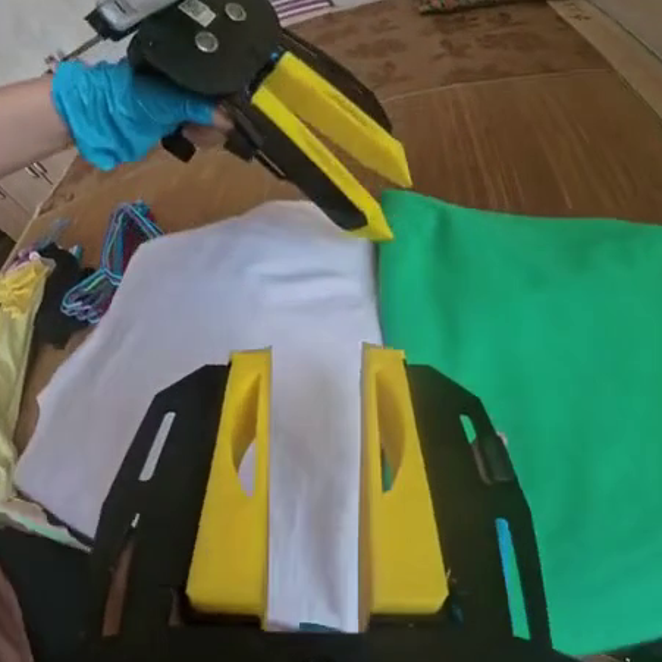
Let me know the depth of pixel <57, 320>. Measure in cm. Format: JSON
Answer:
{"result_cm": 71.5}
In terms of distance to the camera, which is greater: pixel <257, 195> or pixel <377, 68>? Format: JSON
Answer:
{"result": "pixel <377, 68>"}
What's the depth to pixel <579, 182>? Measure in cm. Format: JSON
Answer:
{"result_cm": 62.7}
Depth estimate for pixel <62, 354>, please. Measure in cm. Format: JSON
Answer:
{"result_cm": 73.1}
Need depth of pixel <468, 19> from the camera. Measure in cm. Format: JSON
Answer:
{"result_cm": 105.5}
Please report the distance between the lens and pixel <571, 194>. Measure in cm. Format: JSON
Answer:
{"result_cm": 61.9}
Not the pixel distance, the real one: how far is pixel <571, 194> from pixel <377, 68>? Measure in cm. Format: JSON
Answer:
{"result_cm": 68.8}
